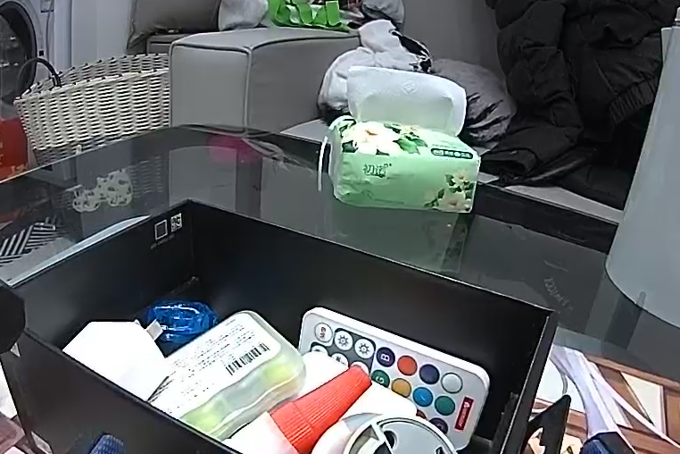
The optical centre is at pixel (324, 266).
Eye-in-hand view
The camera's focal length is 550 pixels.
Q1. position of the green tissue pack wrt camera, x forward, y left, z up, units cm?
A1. (44.2, -2.5, 9.9)

